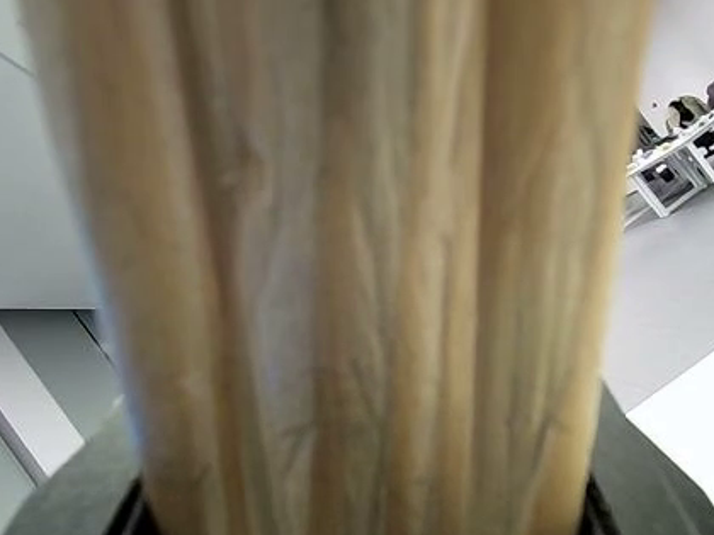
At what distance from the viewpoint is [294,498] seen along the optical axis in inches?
2.29

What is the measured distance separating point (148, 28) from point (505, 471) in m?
0.057

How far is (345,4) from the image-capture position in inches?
1.89

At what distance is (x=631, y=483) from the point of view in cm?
5.8

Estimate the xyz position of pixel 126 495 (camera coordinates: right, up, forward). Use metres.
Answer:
(-0.027, -0.027, 0.059)

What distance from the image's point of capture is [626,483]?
2.28 inches

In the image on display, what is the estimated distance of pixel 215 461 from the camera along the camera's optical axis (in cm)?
5.7

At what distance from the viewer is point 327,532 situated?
0.059 metres

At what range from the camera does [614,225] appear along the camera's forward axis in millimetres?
54

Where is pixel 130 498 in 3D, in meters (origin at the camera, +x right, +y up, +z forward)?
(-0.027, -0.027, 0.059)

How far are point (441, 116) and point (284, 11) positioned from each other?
0.017 meters

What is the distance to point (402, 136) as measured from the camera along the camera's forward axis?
0.050 m

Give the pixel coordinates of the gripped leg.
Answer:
(342,303)

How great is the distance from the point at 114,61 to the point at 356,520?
5.4 centimetres

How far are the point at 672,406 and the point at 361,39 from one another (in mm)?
822
